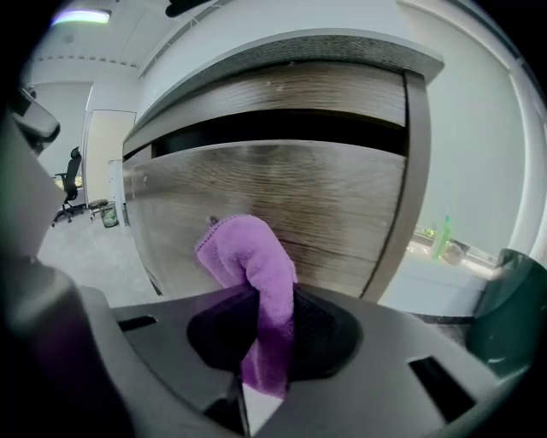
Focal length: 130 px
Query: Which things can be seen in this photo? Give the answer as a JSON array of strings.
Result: ["purple cloth", "gripper", "wood-grain cabinet", "office chair", "ceiling light", "dark green container", "green item on a ledge"]
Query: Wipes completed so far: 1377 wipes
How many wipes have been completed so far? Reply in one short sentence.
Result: 1377 wipes have been completed so far.
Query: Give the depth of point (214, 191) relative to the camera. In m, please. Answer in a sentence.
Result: The depth is 0.112 m.
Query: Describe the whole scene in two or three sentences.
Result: A gripper holds a purple cloth in front of a wood-grain cabinet with a grey top. To the left, a room with a pale floor stretches back to a black office chair, and a ceiling light is on above. On the right are a pale panel, a ledge with a green item on it, and a dark green container.
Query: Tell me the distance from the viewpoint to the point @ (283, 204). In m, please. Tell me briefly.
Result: Somewhere near 0.098 m.
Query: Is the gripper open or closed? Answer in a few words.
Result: Closed on something.
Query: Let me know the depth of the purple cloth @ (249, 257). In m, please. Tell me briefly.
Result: Roughly 0.097 m.
